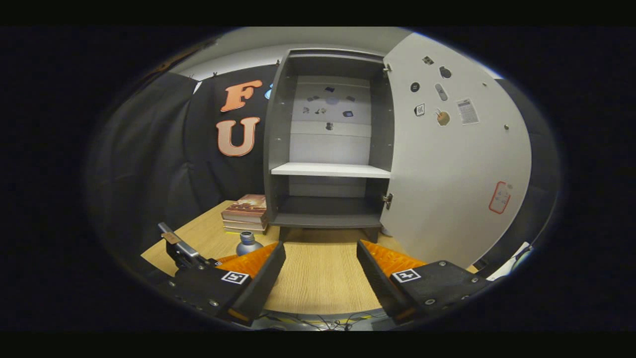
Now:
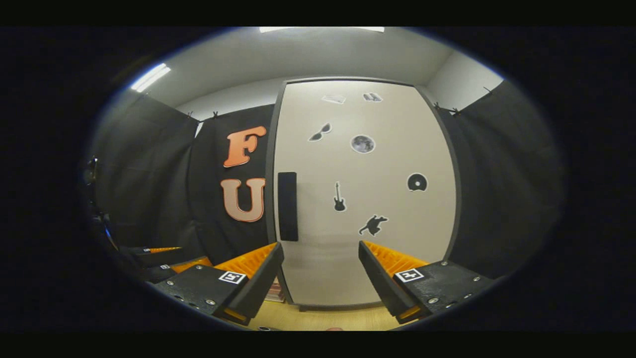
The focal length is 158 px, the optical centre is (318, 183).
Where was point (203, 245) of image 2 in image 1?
[194, 186]
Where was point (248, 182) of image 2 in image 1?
[242, 121]
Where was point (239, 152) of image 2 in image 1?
[236, 99]
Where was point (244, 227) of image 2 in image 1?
[234, 163]
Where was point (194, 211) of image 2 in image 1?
[186, 156]
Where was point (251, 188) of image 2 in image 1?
[244, 125]
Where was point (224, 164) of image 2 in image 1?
[221, 109]
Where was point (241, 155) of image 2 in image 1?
[237, 101]
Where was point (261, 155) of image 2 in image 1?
[256, 101]
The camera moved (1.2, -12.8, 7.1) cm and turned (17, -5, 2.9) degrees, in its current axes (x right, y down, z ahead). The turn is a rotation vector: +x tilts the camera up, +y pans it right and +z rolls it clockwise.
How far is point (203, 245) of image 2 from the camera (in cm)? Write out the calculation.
Match in image 1: (194, 186)
Lens distortion: too large to triangulate
Estimated depth ≈ 78.5 cm
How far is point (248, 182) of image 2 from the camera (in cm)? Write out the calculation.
Match in image 1: (242, 121)
Lens distortion: too large to triangulate
Estimated depth ≈ 83.8 cm
